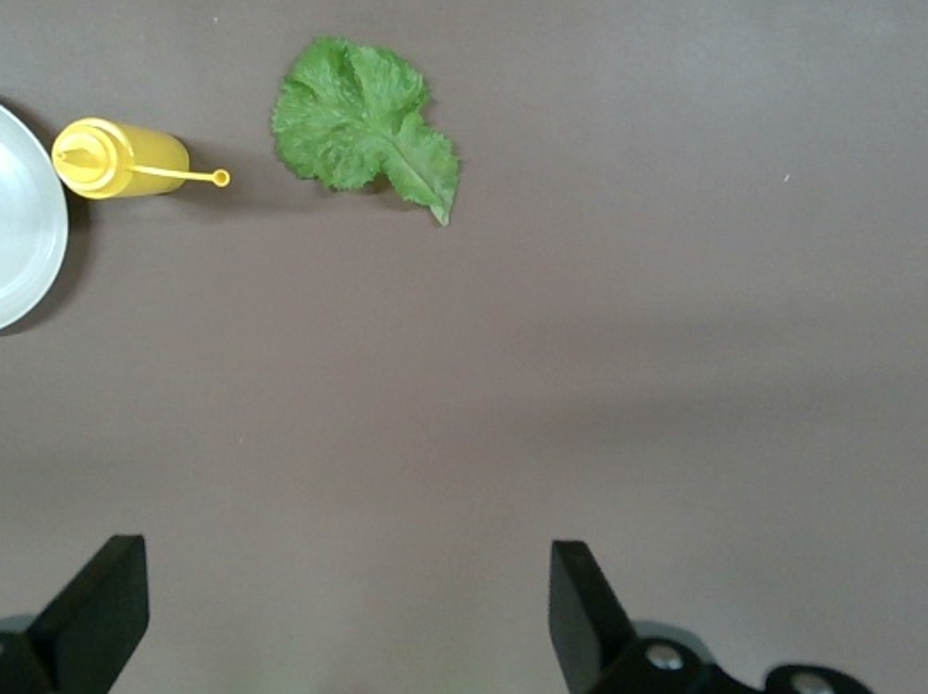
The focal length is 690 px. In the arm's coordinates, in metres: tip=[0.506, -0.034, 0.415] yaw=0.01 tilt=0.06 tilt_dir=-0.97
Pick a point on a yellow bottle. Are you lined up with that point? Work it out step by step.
Yellow bottle: at (104, 159)
Going straight down, the gripper lands at: (365, 295)
Offset right in the picture ≈ -0.150 m
Offset up in the picture ≈ 0.106 m
Picture right, in the arm's axes = (cos(yaw), sin(yaw)) = (cos(0.01), sin(0.01)) = (1.000, 0.010)
Picture up, in the arm's axes = (-sin(yaw), cos(yaw)) = (-0.010, 1.000)
Move = offset right × picture right + offset up × picture up = -0.150 × (1.000, 0.010) + 0.106 × (-0.010, 1.000) = (-0.151, 0.104) m
Goal = tip + move = (0.506, -0.034) + (-0.151, 0.104) = (0.355, 0.070) m
Length of the move = √((-0.151)² + 0.104²) = 0.183 m
Lined up (within 0.02 m)? 0.183 ≥ 0.02, so no
